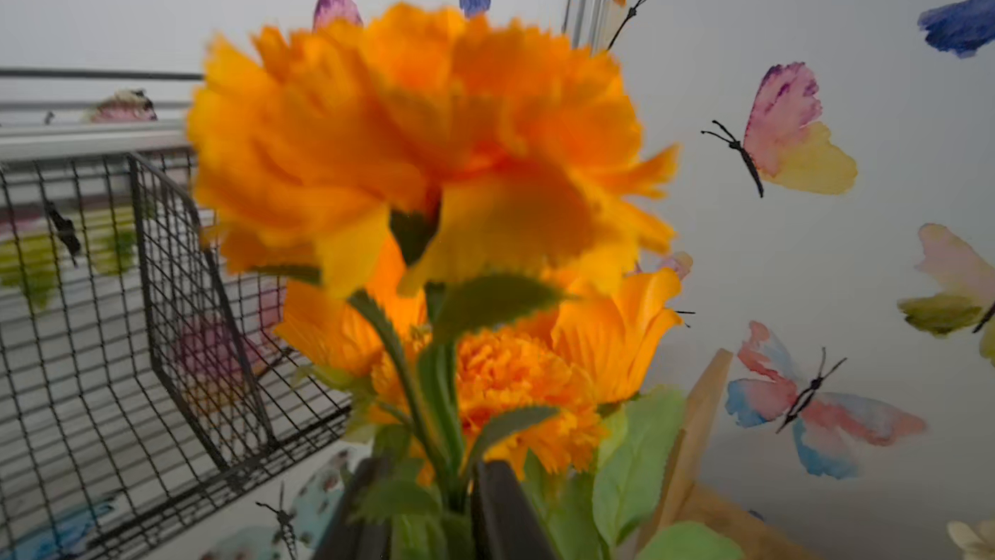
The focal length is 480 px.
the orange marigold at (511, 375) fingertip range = 7.0 cm
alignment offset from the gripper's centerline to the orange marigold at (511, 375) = right by 2.7 cm, then down by 3.0 cm
